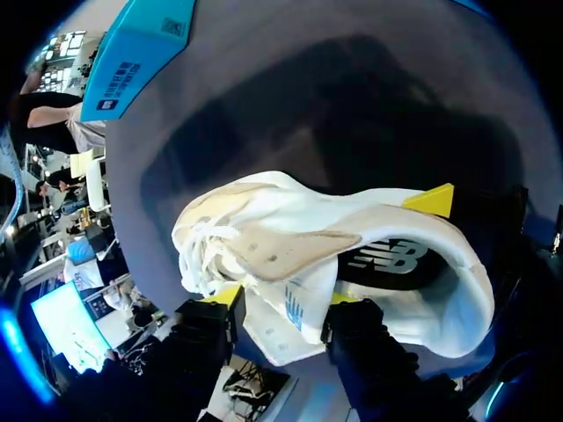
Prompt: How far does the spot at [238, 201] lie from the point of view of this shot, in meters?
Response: About 0.141 meters.

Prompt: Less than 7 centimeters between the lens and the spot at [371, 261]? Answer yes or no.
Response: No.

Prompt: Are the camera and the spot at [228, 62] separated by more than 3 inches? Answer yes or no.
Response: Yes.

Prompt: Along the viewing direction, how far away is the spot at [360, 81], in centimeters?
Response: About 12.2 centimeters.

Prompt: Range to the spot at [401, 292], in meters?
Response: About 0.114 meters.

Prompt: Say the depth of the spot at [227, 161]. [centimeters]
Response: About 20.4 centimeters.

